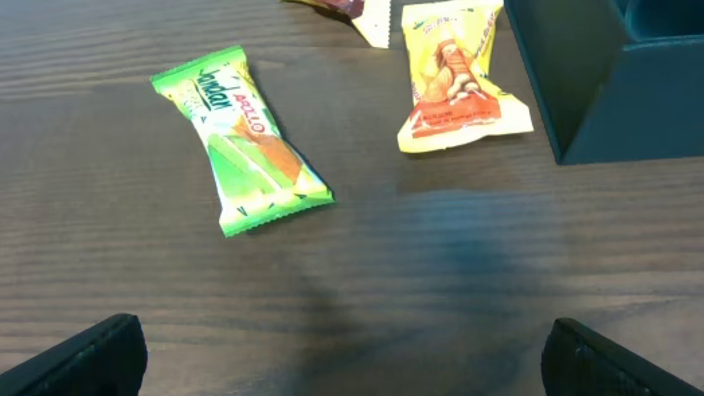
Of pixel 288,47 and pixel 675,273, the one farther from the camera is pixel 288,47.
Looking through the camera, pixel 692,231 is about 20 centimetres away.
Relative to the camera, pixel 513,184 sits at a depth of 23 centimetres.
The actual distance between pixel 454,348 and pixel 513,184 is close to 9 centimetres.
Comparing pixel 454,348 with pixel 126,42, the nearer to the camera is pixel 454,348.
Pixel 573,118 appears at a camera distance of 21 centimetres.
